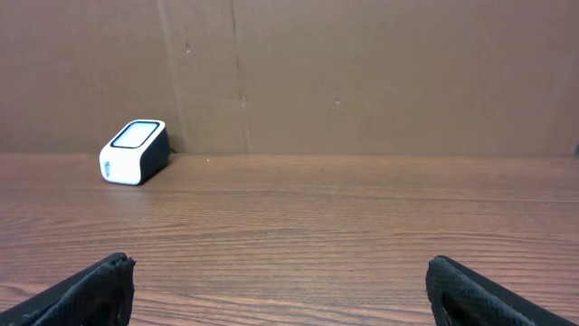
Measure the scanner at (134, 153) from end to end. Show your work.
Physical size ≈ 14.5 cm
Edge pixels: (103, 178), (166, 129)
Apparent size = √((166 - 103)² + (178 - 129)²) = 80 px
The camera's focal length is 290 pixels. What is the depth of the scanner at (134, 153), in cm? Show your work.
Depth = focal length × physical size / apparent size = 290 × 14.5 / 80 = 52.6 cm
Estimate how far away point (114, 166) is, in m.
0.533
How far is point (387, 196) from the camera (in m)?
0.474
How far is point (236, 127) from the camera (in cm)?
63.6
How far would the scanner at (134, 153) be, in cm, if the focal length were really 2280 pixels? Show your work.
Depth = focal length × physical size / apparent size = 2280 × 14.5 / 80 = 413.2 cm
